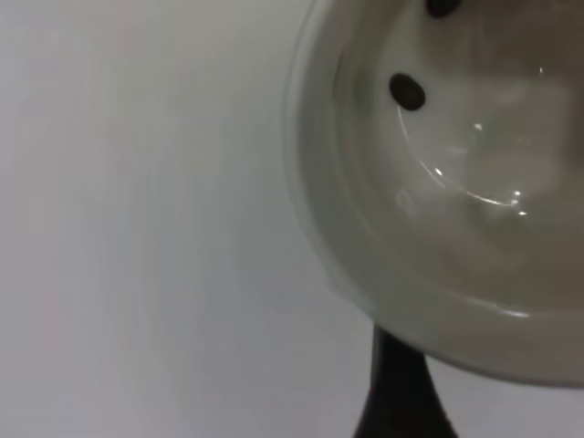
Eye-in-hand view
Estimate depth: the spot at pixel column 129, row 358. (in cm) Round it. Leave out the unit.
28
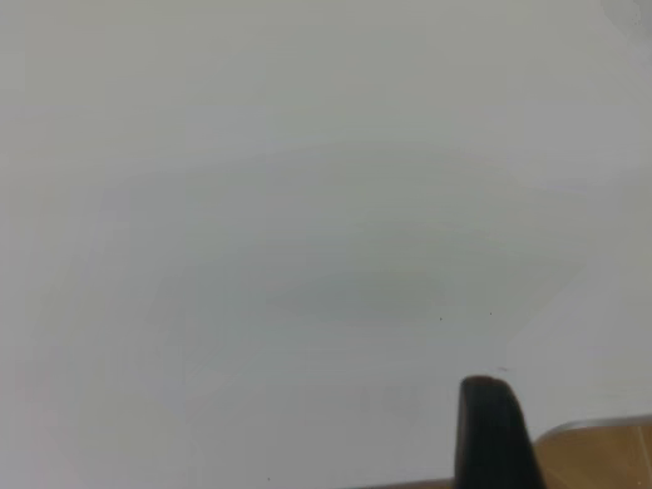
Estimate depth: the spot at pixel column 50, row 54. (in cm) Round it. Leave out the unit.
61
